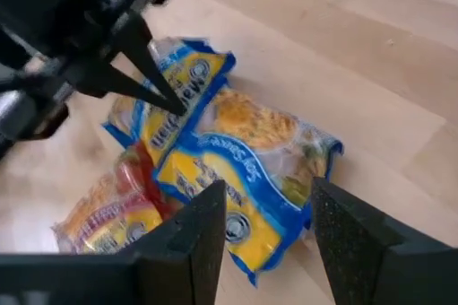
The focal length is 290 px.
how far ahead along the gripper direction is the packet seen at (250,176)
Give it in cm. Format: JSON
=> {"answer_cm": 9.0}
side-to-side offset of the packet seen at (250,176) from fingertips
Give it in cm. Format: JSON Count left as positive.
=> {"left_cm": 0.5}
